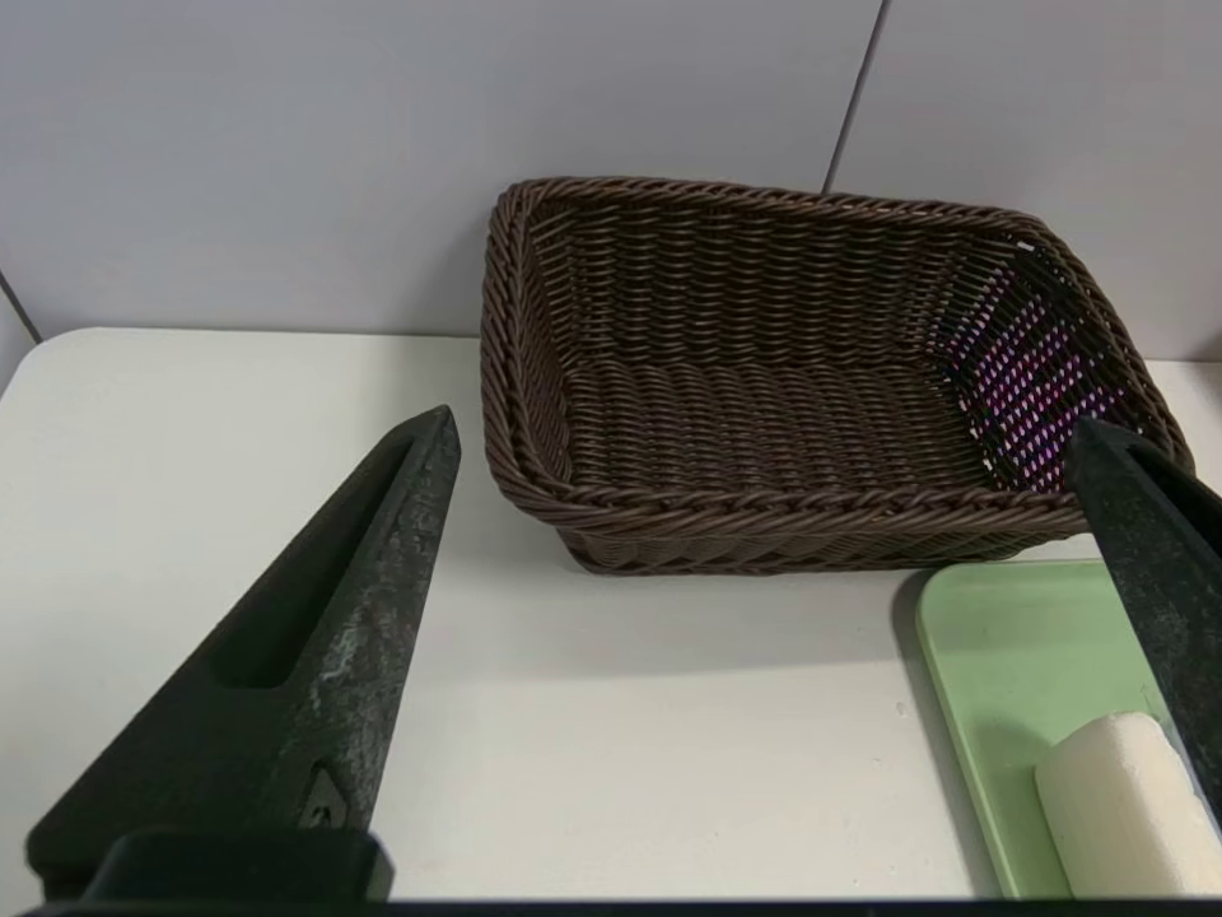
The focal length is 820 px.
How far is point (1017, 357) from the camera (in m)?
0.44
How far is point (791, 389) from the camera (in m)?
0.47
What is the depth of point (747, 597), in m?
0.39
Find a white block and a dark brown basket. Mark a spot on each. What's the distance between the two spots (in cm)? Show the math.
White block: at (1130, 804), depth ≈ 29.2 cm
Dark brown basket: at (774, 510), depth ≈ 29.6 cm
Difference in the image plane ≈ 16.6 cm
Depth difference = 29.6 - 29.2 = 0.4 cm
Distance = √(difference in the image plane² + depth difference²) = √(16.6² + 0.4²) = 16.6 cm
